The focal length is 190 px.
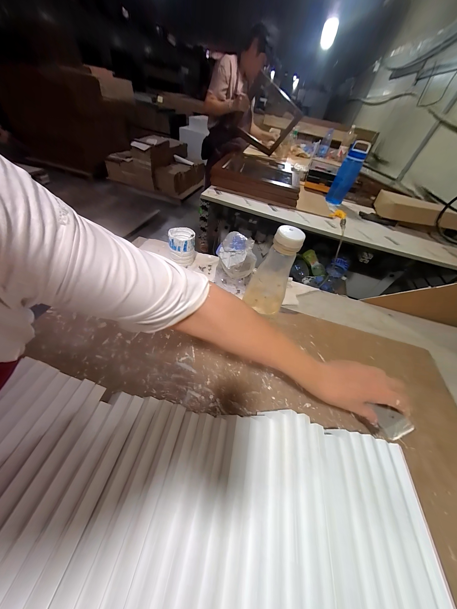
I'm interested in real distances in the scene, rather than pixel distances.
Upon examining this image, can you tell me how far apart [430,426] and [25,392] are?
64.2 cm

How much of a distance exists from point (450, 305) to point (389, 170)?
179.9cm

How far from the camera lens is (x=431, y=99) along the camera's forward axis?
4.763ft

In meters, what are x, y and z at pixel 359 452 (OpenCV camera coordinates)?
(0.184, 0.208, 0.271)

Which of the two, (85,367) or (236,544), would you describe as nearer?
(236,544)

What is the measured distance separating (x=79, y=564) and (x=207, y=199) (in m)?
1.144

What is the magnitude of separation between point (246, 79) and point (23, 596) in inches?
107.93

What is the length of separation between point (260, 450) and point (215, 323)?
181 millimetres

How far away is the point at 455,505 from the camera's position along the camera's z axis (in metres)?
0.280

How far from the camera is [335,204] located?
1.203m

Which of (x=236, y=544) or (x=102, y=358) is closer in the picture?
(x=236, y=544)

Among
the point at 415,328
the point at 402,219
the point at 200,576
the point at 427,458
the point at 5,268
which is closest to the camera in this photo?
the point at 5,268

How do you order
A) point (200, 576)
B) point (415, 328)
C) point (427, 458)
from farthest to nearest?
point (415, 328) > point (427, 458) > point (200, 576)

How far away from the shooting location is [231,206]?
0.977 meters

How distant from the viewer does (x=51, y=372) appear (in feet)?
0.894

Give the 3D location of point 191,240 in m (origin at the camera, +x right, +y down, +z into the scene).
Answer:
(-0.094, -0.160, 0.485)

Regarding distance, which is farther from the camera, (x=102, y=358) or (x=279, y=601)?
(x=102, y=358)

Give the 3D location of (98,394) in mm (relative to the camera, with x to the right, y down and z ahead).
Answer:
(-178, 124, 265)

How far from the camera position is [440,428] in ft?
1.137

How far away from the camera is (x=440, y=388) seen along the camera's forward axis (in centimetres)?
38.8

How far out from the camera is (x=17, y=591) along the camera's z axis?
0.166 metres

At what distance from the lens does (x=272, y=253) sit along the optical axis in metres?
0.302

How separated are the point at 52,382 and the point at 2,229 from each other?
0.235 m
